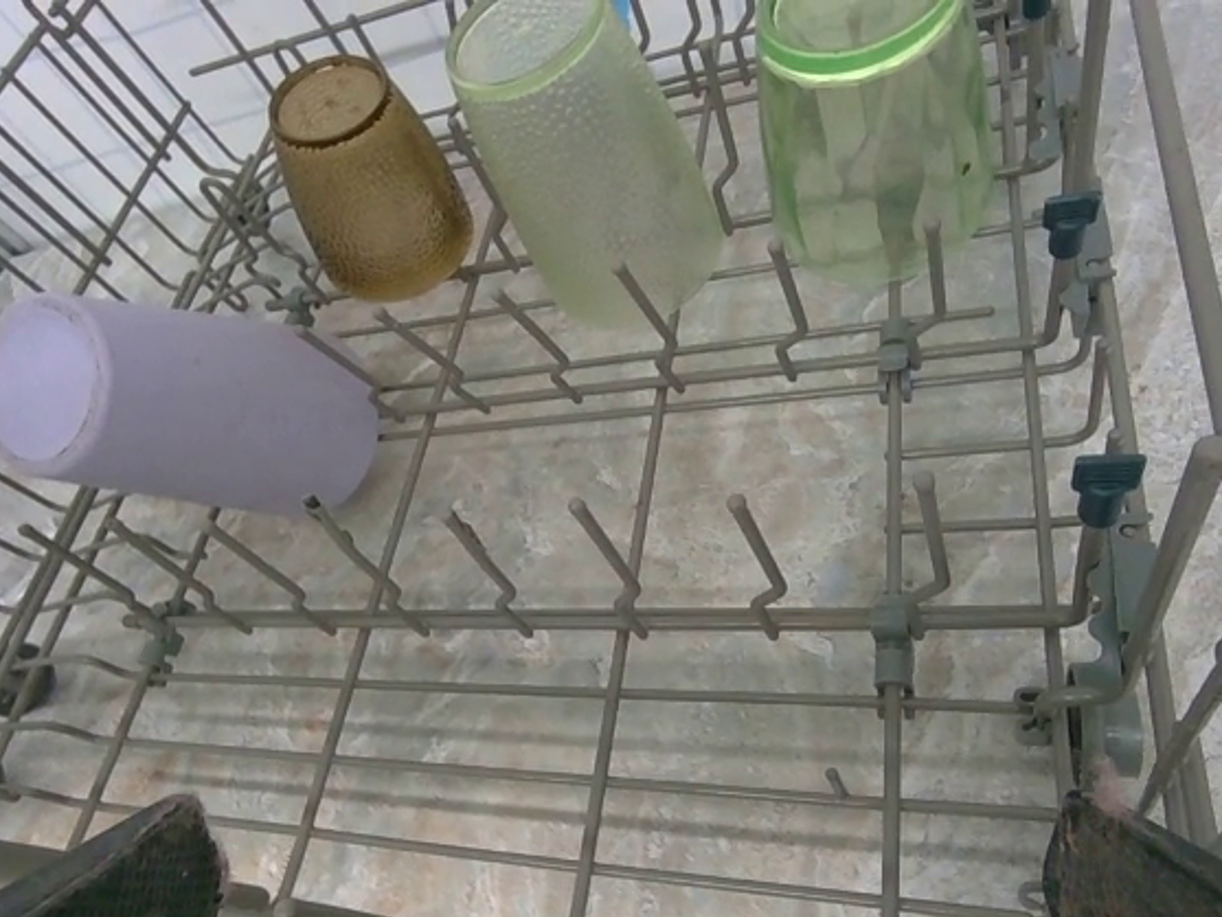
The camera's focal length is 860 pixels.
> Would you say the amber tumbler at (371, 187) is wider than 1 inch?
Yes.
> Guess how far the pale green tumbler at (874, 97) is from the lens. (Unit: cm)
~25.7 centimetres.
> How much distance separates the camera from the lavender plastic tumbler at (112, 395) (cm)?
~27.1 centimetres.
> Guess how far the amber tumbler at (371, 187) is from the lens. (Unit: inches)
~13.4 inches.
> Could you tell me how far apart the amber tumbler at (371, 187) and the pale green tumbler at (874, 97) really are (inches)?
~7.6 inches.
